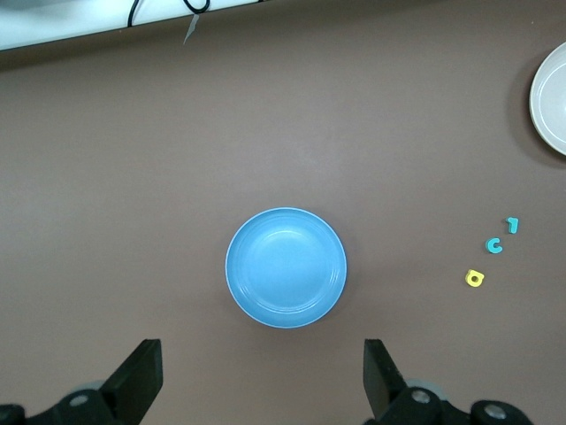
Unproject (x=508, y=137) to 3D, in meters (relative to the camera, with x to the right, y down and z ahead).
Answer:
(0.367, -0.129, 0.559)

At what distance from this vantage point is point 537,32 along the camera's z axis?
0.553 m

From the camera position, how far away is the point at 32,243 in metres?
0.601

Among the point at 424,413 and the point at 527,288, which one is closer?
the point at 424,413

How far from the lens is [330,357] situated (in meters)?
0.579

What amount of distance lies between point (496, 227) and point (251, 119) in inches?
17.57

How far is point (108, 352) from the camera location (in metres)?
0.598

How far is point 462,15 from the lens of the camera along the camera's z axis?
1.832 ft

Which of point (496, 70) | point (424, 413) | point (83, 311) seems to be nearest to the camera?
point (424, 413)

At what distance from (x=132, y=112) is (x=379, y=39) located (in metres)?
0.438

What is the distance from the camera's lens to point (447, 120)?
56.3 cm

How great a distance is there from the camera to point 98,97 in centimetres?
59.1

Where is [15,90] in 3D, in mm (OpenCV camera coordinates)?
(-475, -221, 598)

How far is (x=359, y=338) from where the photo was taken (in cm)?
57.6

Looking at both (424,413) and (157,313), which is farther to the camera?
(157,313)

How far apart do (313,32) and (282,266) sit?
1.294ft

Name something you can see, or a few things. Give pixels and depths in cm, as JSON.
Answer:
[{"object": "blue plate", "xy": [285, 267], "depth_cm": 57.3}]

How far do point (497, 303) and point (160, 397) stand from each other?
59.6 cm
